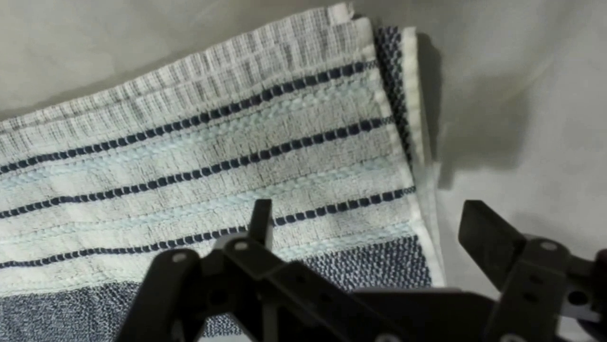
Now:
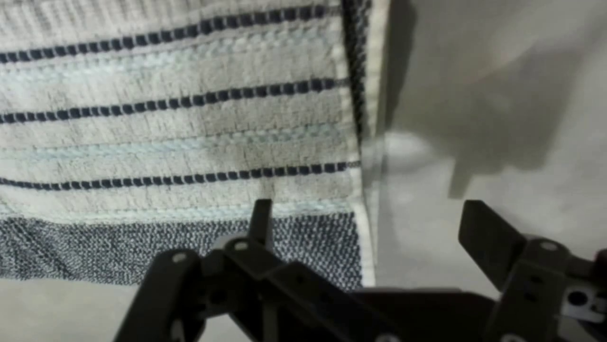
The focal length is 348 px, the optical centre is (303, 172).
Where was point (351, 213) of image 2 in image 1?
[414, 236]
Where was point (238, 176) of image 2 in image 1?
[305, 216]
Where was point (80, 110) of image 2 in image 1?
[166, 178]
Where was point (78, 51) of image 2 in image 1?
[164, 131]
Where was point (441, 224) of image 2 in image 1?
hidden
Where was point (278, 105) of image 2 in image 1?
[334, 147]
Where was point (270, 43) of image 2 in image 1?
[321, 98]
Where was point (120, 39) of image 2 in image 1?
[198, 115]
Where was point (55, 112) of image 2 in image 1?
[146, 183]
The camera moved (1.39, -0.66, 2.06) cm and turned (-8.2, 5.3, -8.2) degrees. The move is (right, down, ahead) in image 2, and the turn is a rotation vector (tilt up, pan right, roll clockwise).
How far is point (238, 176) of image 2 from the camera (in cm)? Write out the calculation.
Same point in image 1: (305, 216)
Lens distortion: small
Without the rotation = (305, 216) rotated by (8.2, -5.3, 8.2) degrees = (270, 164)
Shift in x = 270 - 238 = 32 px
Pixels from centre = 270 - 303 = -33 px
Depth = (focal length × move right - pixels from centre × move ahead) / shift = (348 × 1.39 - (-33) × 2.06) / 32 = (483.72 - (-67.98)) / 32 = 551.7 / 32 = 17.2 cm
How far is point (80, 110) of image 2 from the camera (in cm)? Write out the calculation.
Same point in image 1: (166, 178)
Lens distortion: small
Without the rotation = (166, 178) rotated by (8.2, -5.3, 8.2) degrees = (130, 104)
Shift in x = 130 - 80 = 50 px
Pixels from centre = 130 - 303 = -173 px
Depth = (focal length × move right - pixels from centre × move ahead) / shift = (348 × 1.39 - (-173) × 2.06) / 50 = (483.72 - (-356.38)) / 50 = 840.1 / 50 = 16.8 cm
